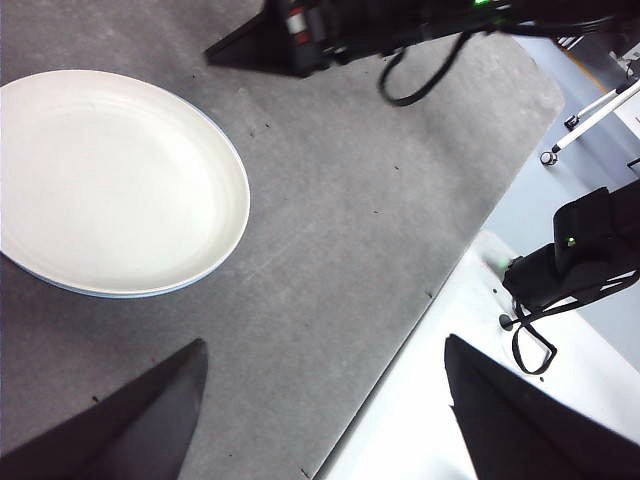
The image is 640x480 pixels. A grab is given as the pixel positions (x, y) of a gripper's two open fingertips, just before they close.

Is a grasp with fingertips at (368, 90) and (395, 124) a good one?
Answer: No

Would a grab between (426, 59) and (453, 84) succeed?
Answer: Yes

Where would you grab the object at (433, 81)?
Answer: [[413, 87], [428, 103]]

